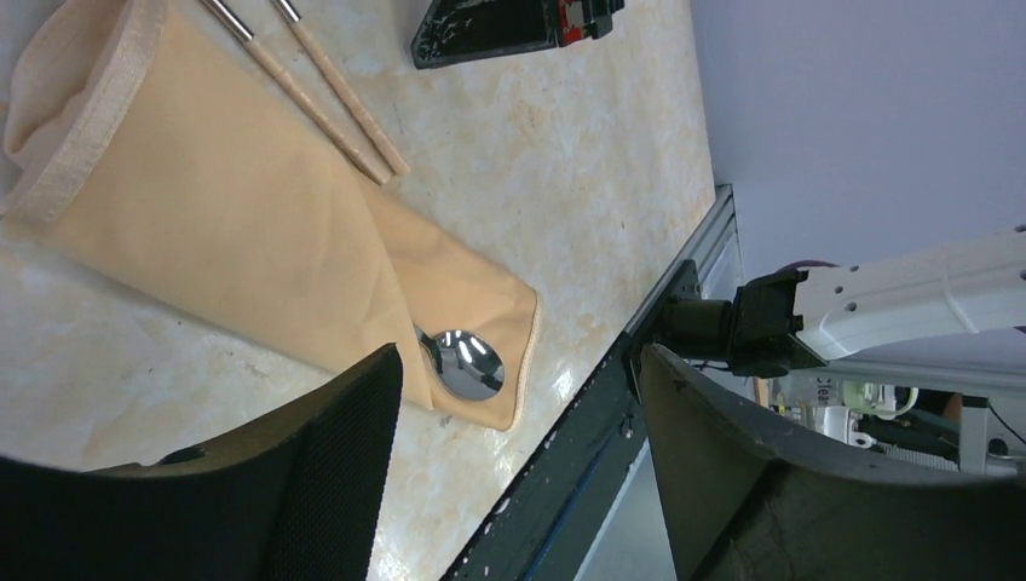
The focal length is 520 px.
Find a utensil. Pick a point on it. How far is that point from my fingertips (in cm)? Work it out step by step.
Where the fingertips would meet: at (521, 358), depth ≈ 14.9 cm
Utensil: at (465, 357), depth ≈ 27.5 cm
Ahead = object depth - fingertip depth = 27.5 - 14.9 = 12.6 cm
Right of the fingertips ≈ -3.0 cm
Down from the fingertips ≈ 1.6 cm
Straight-line distance = √(ahead² + right² + down²) = √(12.6² + (-3.0)² + 1.6²) = 13.1 cm
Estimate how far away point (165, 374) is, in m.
0.18
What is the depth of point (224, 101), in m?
0.17
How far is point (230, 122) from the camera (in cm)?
16.9
